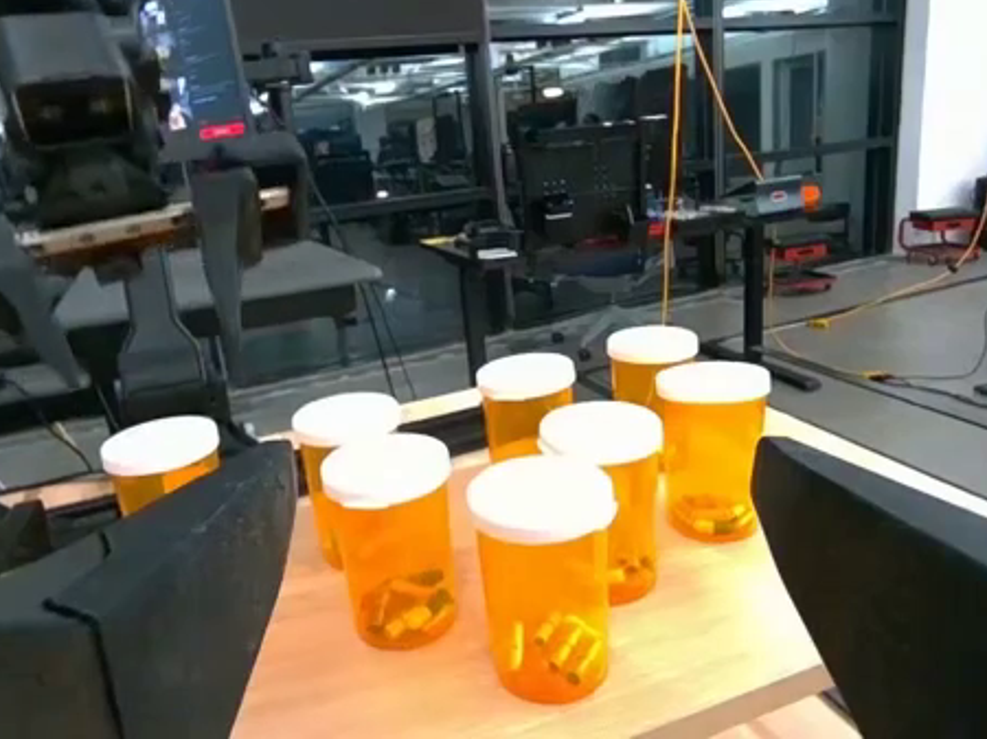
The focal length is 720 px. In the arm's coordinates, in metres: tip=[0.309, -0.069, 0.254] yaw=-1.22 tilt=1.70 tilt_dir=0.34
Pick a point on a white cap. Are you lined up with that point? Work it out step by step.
White cap: at (538, 496)
Going straight down, the gripper lands: below the picture
Error right in the picture ~ 0.006 m
Error up in the picture ~ 0.104 m
Picture right, in the arm's axes = (cos(yaw), sin(yaw)) = (cos(-1.22), sin(-1.22)) = (0.344, -0.939)
Picture up, in the arm's axes = (-sin(yaw), cos(yaw)) = (0.939, 0.344)
Move = error right * picture right + error up * picture up = 0.006 * (0.344, -0.939) + 0.104 * (0.939, 0.344) = (0.100, 0.030) m
Goal = tip + move = (0.309, -0.069) + (0.100, 0.030) = (0.409, -0.039) m
Length of the move = sqrt(0.100**2 + 0.030**2) = 0.104 m
Lined up (within 0.02 m)? 0.104 >= 0.02, so no
